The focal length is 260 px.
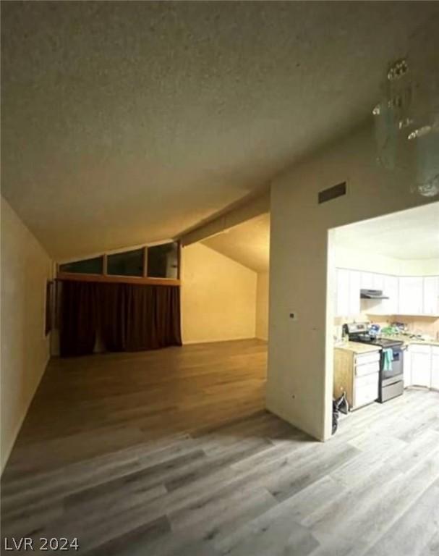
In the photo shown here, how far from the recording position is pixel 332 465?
2.31 m

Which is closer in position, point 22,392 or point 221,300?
point 22,392

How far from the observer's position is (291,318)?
3.10 m

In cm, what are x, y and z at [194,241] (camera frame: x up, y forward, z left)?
(95, 666, 66)

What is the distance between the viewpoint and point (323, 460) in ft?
7.83

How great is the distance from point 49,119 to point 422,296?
18.8 feet

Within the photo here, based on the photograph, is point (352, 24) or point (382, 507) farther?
point (382, 507)

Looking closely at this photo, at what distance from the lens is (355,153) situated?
2.42 meters

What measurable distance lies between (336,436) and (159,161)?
10.7 ft

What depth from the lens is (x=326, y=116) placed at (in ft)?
6.45

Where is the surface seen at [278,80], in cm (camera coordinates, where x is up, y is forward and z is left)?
(107, 139, -32)

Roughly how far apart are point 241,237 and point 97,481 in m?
5.25

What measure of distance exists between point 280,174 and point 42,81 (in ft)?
8.94

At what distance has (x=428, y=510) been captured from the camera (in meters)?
1.85

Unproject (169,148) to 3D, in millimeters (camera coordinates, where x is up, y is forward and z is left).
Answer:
(931, 1845, 358)

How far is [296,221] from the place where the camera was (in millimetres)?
3070

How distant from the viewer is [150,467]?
2266 mm

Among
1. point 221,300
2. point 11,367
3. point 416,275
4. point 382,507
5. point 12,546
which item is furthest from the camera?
point 221,300

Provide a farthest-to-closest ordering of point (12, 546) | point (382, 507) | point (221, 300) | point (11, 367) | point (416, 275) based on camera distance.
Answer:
point (221, 300) > point (416, 275) > point (11, 367) > point (382, 507) > point (12, 546)

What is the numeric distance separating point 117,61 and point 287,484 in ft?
9.47

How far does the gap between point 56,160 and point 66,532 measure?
2.37 meters

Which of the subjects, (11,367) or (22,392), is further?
(22,392)

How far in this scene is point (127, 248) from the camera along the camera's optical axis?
6949 mm
